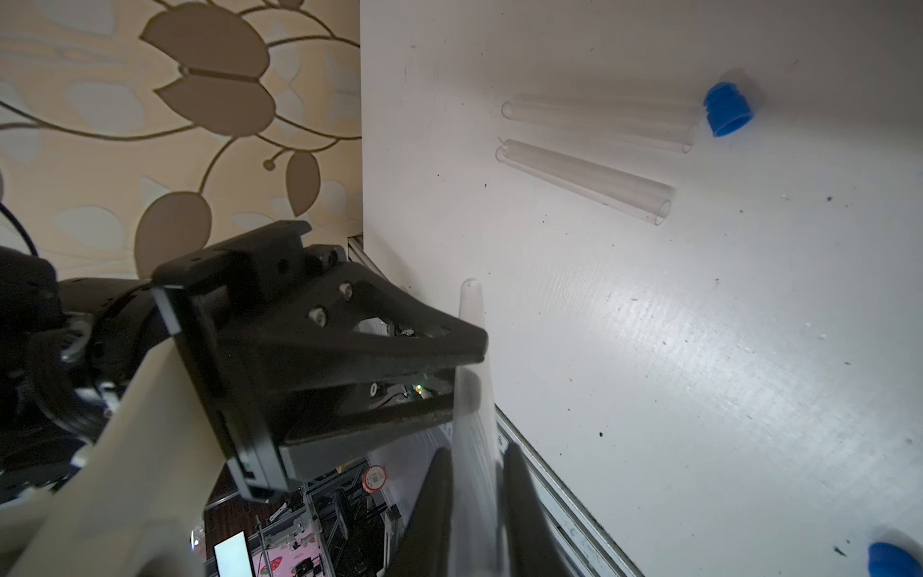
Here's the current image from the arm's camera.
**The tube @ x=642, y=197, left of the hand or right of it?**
right

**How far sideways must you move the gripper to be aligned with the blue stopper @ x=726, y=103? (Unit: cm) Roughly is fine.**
right by 12 cm

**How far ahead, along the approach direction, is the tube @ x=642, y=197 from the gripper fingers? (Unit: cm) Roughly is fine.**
14 cm

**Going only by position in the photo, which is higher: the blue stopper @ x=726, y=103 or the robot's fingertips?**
the blue stopper @ x=726, y=103

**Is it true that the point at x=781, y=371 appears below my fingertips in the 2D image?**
no

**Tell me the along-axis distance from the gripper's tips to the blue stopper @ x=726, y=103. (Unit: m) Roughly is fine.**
0.11 m

